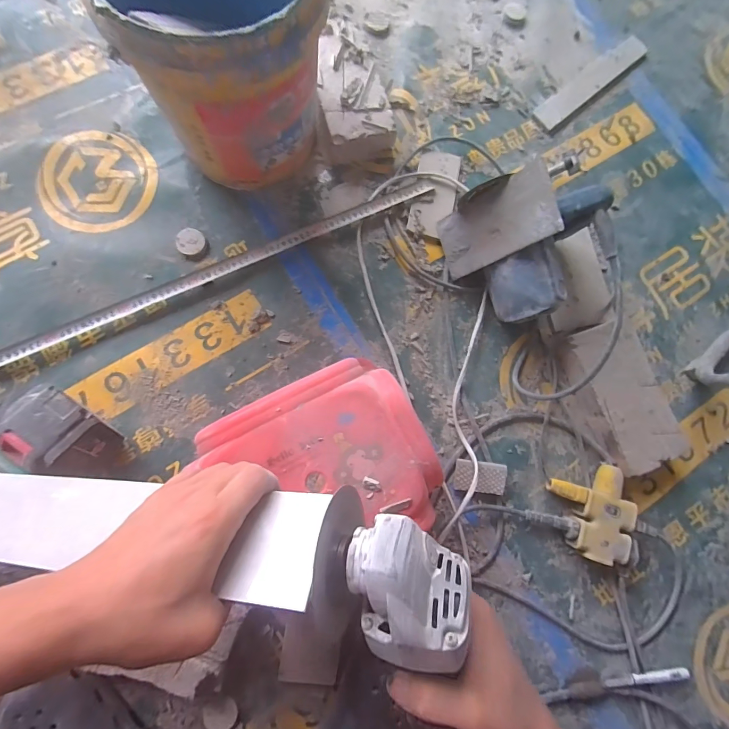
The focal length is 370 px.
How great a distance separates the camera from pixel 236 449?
37.2cm

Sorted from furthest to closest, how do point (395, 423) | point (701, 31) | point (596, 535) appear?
point (701, 31) → point (596, 535) → point (395, 423)

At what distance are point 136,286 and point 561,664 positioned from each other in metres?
0.798

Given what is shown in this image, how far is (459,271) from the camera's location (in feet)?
1.859

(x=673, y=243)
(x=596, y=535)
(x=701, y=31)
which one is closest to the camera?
(x=596, y=535)

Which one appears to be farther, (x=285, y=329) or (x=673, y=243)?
(x=673, y=243)

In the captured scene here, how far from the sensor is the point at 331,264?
56.1 centimetres

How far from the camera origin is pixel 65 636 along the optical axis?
18.2 cm

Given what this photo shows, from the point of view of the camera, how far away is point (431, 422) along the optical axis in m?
0.544

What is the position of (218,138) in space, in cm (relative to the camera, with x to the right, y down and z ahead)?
(-18.3, -28.2, 46.2)

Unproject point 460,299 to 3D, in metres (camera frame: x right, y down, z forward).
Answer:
(0.150, -0.102, 0.580)

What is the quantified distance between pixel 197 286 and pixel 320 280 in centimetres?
17.7

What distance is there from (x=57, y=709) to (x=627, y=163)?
3.609ft

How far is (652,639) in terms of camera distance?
0.536 meters

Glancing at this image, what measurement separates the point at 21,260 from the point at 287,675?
0.666 m

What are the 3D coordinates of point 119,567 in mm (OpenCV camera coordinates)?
(-135, 112, 203)

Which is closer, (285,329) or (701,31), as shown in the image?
(285,329)

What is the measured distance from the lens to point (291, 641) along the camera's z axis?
47.7 cm

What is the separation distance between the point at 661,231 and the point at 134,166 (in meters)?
0.848

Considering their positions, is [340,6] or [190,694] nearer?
[190,694]

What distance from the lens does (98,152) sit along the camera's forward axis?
0.545 meters

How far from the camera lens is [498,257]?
0.519m

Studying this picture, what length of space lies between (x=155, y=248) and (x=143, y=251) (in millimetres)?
16
